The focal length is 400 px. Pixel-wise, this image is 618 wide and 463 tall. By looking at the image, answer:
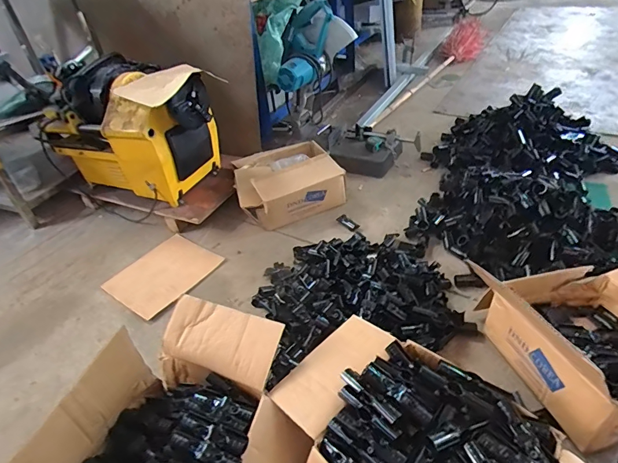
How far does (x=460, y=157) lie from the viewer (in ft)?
5.146

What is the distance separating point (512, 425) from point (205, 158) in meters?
1.223

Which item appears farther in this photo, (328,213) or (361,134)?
(361,134)

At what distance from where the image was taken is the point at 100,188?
1.589m

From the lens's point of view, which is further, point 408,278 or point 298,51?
point 298,51

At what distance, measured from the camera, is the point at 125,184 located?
1512mm

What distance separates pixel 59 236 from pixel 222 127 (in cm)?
75.7

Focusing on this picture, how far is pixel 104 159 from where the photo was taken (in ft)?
4.750

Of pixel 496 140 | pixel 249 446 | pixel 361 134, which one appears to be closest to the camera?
pixel 249 446

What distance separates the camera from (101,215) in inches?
63.29

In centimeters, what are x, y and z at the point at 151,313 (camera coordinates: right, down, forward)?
(-45.0, 23.6, 114.4)

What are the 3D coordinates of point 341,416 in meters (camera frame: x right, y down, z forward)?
(0.057, 0.325, 0.702)

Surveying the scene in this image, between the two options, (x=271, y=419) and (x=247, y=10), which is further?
(x=247, y=10)

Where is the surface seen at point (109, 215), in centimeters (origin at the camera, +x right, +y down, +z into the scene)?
(-80.5, -6.6, 161.2)

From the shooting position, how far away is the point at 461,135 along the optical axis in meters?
1.751

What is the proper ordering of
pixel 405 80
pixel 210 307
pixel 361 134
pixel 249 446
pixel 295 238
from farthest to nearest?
1. pixel 405 80
2. pixel 361 134
3. pixel 295 238
4. pixel 210 307
5. pixel 249 446

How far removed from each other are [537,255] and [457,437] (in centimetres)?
65.7

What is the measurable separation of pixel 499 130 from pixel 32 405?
1707mm

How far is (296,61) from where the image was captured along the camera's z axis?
1491mm

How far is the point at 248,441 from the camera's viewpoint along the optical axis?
0.699 metres

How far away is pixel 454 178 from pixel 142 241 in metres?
1.155

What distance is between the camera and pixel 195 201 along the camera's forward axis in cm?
146.4

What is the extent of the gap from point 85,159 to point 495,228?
1.428 metres
